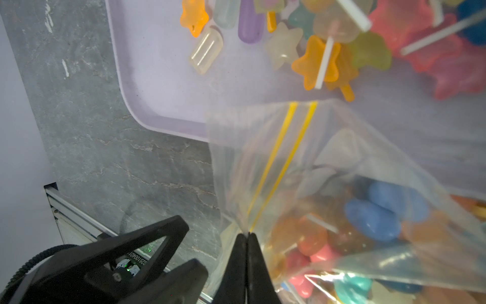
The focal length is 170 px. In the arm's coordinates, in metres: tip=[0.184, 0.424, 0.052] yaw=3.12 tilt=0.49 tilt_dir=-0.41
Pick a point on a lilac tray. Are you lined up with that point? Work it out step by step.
Lilac tray: at (436, 130)
Where the gripper would land: (254, 229)
Gap right in the picture ≈ 0.079 m
Gap up in the picture ≈ 0.061 m
Picture right, in the arm's axes = (cos(yaw), sin(yaw)) = (cos(3.12), sin(3.12)) = (-1.000, 0.022)
Picture up, in the arm's axes = (-sin(yaw), cos(yaw)) = (-0.022, -1.000)
Move = gap right · picture right + gap up · picture up = 0.079 · (-1.000, 0.022) + 0.061 · (-0.022, -1.000) = (-0.080, -0.059) m
Goal = tip + move = (0.184, 0.424) + (-0.080, -0.059) = (0.104, 0.365) m
Distance to move = √((-0.080)² + (-0.059)²) = 0.099 m
Lined up (within 0.02 m)? 0.099 ≥ 0.02, so no
